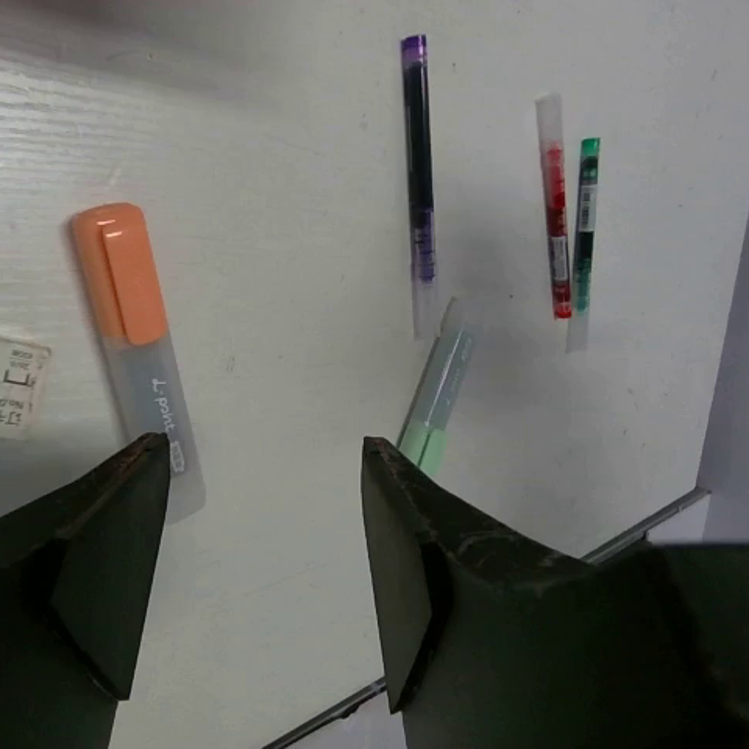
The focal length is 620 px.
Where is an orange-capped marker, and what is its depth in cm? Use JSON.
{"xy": [111, 233], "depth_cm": 19.4}
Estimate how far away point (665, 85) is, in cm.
45.0
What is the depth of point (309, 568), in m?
0.306
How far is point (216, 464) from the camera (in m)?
0.256
